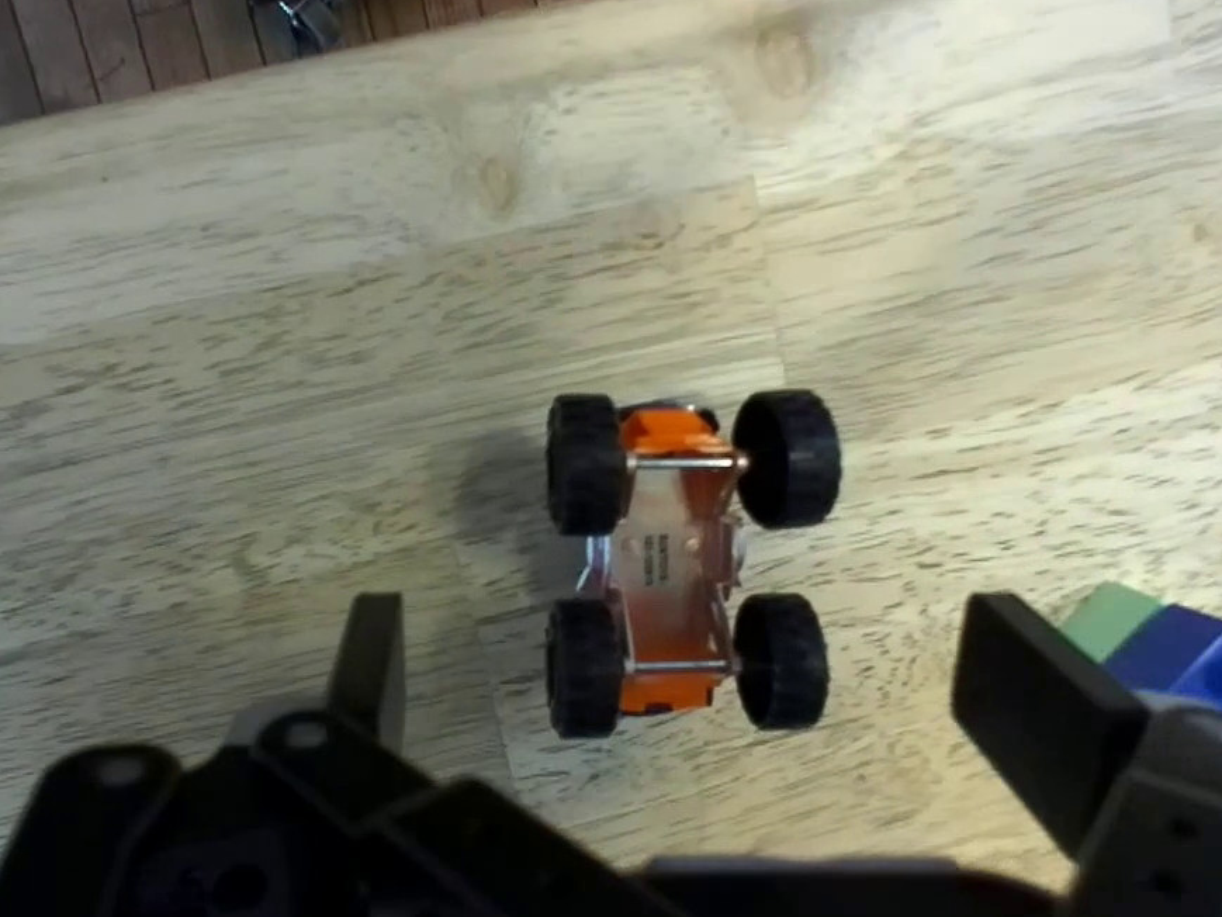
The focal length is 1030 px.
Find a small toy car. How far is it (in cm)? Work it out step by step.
Pixel: (648, 474)
Opposite edges: (693, 405), (693, 708)
Apparent span = 708 - 405 = 303 px
Real span ≈ 6.2 cm
Distance = focal length × real span / apparent span = 1030 × 6.2 / 303 = 21.1 cm
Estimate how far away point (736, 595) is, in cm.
24.0
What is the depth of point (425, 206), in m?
0.22
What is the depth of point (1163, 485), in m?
0.24
